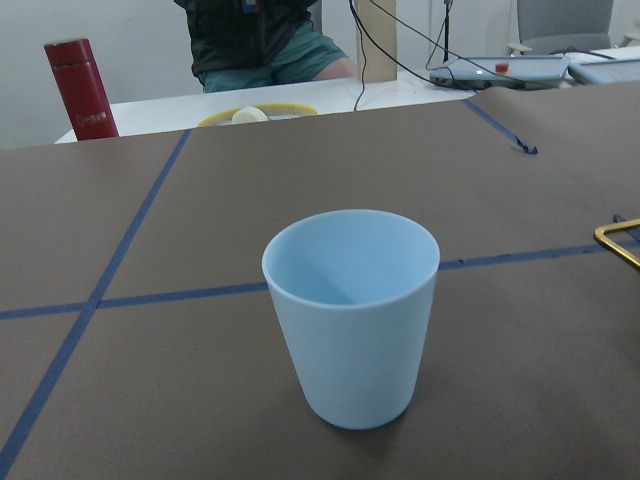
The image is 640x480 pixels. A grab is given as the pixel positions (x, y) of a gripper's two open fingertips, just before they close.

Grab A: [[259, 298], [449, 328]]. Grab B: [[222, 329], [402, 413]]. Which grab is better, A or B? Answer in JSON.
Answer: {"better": "A", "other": "slips"}

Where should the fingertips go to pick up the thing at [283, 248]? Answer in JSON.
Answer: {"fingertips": [[257, 309], [451, 297]]}

